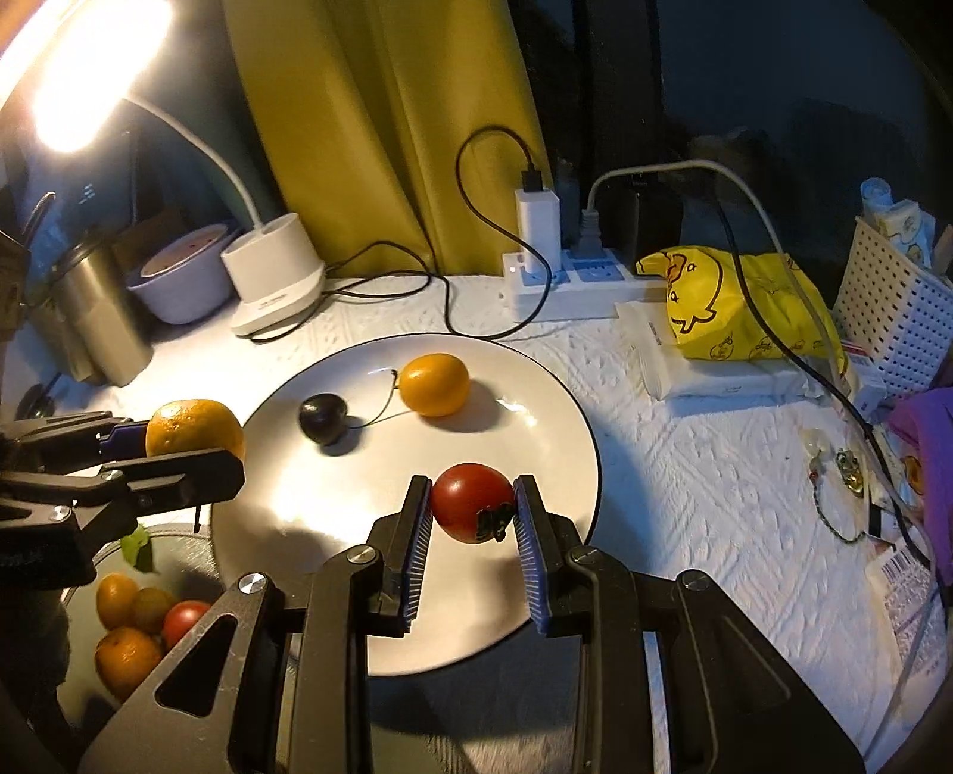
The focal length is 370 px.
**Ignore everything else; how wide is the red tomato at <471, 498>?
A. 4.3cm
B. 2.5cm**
B. 2.5cm

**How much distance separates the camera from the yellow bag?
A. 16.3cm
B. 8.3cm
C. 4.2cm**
A. 16.3cm

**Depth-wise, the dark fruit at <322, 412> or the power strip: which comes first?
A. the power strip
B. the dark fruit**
B. the dark fruit

